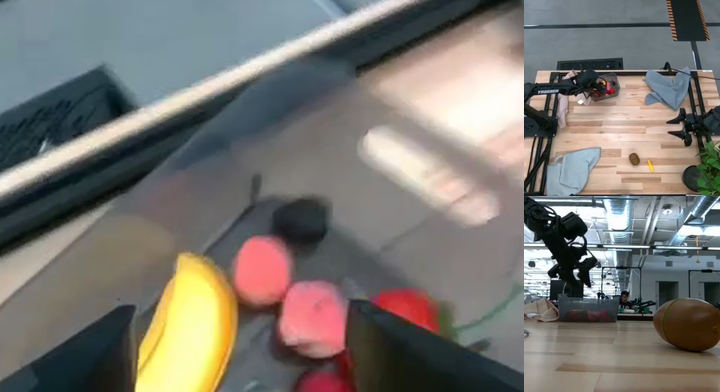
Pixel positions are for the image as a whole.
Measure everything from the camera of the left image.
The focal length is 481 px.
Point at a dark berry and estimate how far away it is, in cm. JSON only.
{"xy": [301, 222], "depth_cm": 23.5}
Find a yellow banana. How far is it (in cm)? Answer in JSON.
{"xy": [184, 355], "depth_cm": 18.3}
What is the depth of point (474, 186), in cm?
18.1
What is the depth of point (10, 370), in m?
0.20
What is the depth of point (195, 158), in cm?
25.6
